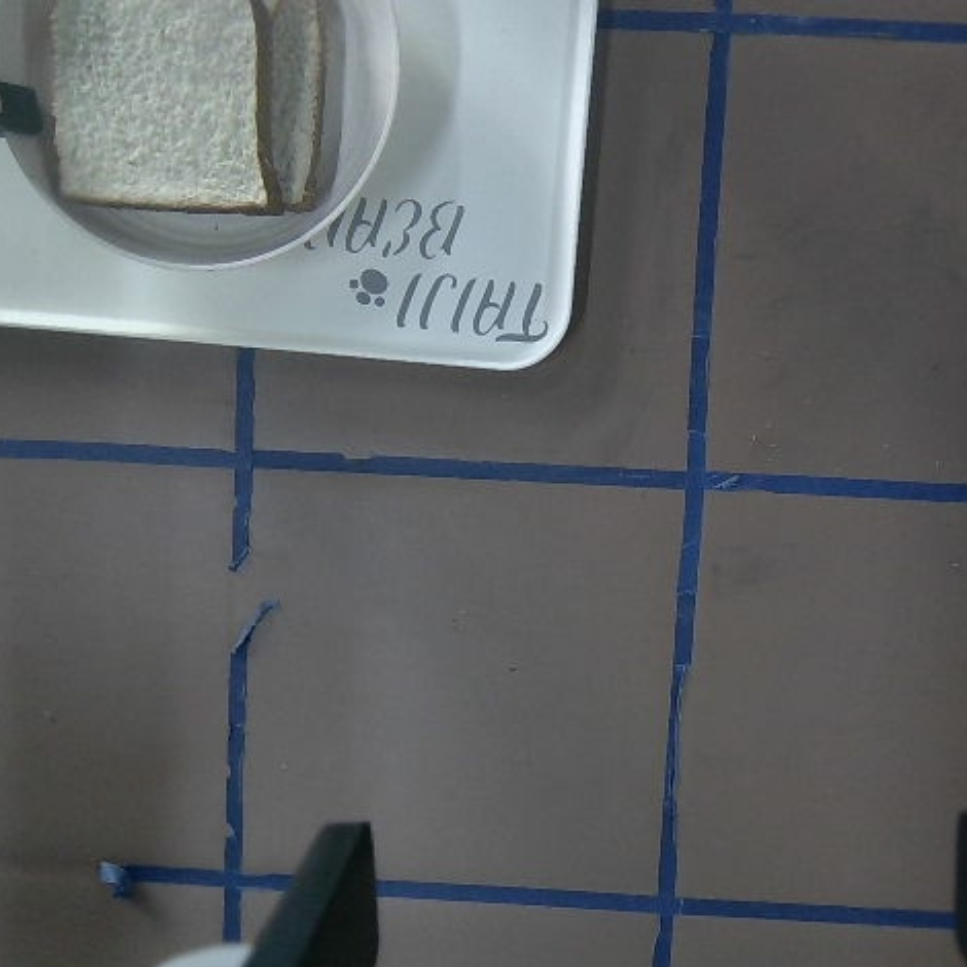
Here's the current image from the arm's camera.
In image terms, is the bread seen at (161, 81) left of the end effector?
yes
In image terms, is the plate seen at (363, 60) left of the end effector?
yes
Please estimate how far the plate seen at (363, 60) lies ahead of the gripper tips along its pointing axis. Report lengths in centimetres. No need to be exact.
roughly 35 cm
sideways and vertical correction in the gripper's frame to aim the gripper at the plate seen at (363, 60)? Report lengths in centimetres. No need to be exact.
13 cm left / 25 cm up
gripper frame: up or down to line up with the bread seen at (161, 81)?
up
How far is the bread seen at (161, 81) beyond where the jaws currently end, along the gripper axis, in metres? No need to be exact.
roughly 0.30 m
